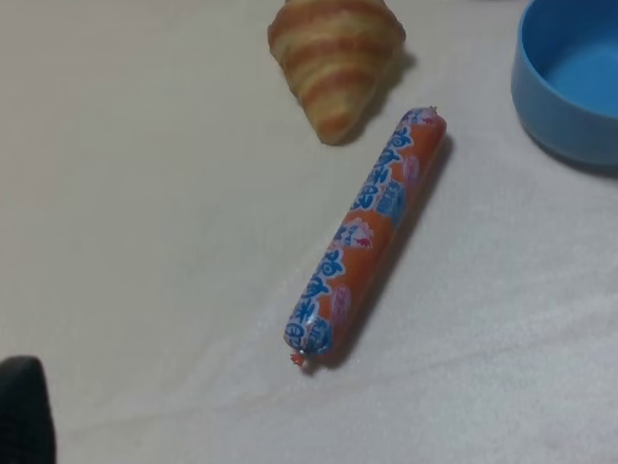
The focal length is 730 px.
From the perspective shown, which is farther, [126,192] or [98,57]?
[98,57]

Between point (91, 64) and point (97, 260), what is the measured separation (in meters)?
0.149

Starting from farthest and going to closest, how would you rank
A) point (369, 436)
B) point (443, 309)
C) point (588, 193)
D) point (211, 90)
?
point (211, 90) → point (588, 193) → point (443, 309) → point (369, 436)

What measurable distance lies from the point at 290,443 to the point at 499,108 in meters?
0.242

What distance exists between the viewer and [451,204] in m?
0.424

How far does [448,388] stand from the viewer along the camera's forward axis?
36.8cm

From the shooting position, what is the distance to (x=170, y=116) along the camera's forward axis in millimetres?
465

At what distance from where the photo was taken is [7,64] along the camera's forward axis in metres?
0.493

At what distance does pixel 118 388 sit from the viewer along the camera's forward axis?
0.376m

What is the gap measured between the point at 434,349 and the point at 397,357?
0.064 ft

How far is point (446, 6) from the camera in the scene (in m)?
0.507

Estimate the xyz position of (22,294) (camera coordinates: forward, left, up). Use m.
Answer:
(0.405, 0.155, -0.034)

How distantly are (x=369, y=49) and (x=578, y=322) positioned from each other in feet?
0.651

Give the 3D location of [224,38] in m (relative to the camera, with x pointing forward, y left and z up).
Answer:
(0.499, 0.057, 0.131)

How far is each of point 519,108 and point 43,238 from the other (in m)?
0.287

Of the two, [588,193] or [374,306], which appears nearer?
[374,306]

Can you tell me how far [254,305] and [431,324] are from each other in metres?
0.095

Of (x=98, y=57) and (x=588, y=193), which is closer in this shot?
(x=588, y=193)

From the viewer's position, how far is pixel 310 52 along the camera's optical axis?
443 mm

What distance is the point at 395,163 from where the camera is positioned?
1.329ft

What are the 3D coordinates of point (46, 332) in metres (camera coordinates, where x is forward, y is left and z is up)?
(0.393, 0.138, -0.053)

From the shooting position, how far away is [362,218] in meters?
0.388

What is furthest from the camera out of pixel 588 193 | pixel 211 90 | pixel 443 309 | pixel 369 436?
pixel 211 90
